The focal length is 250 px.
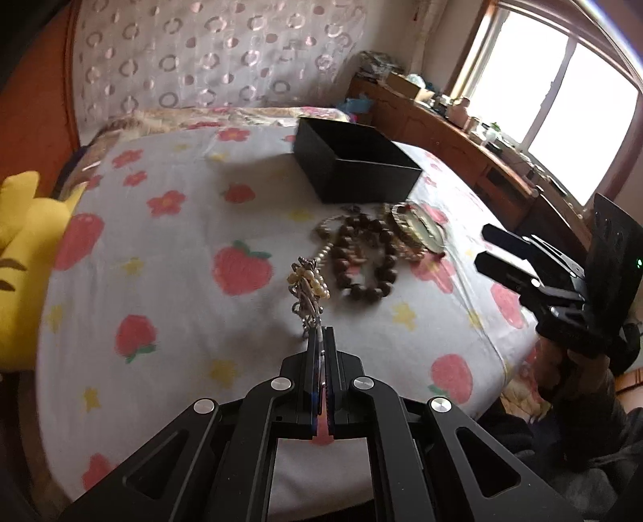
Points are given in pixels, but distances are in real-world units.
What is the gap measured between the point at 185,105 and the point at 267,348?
2.10 m

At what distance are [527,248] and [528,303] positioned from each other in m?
0.08

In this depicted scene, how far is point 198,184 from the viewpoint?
23.7 cm

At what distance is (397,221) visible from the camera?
0.790ft

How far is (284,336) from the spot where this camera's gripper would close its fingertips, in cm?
4.3

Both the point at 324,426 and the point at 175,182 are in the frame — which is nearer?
the point at 324,426

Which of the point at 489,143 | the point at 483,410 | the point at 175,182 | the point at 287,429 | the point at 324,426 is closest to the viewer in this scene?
the point at 287,429

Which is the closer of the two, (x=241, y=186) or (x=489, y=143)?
(x=241, y=186)

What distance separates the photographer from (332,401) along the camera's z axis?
7.3 cm

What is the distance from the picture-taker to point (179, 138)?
29.3 centimetres

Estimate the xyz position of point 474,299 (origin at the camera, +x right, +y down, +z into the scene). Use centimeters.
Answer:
(17.2, 3.0, 23.9)

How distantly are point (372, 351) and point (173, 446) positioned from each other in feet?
0.49

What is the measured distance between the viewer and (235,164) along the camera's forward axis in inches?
10.78

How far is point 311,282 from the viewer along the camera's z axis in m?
0.15

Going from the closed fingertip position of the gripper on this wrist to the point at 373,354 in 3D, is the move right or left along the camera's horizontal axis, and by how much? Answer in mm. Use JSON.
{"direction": "right", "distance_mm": 39}

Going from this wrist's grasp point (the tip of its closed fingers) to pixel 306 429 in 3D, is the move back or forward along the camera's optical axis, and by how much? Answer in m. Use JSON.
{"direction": "back", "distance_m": 0.065}

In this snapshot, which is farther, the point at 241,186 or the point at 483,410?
the point at 241,186

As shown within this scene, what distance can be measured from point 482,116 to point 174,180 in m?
2.09

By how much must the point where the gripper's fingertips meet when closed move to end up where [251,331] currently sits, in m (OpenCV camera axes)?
(-0.047, 0.005, 0.029)

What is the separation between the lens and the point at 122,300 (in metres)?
0.14

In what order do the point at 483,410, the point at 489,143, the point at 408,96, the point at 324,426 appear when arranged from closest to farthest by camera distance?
the point at 324,426, the point at 483,410, the point at 489,143, the point at 408,96

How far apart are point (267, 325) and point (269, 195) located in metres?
0.15

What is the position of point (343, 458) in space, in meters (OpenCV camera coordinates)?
(0.014, 0.115, 0.122)

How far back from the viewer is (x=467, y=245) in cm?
30.2

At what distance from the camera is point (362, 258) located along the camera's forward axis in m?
0.22

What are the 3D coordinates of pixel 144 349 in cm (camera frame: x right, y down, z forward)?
(-11.8, 5.1, 12.9)

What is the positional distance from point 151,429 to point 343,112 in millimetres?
1630
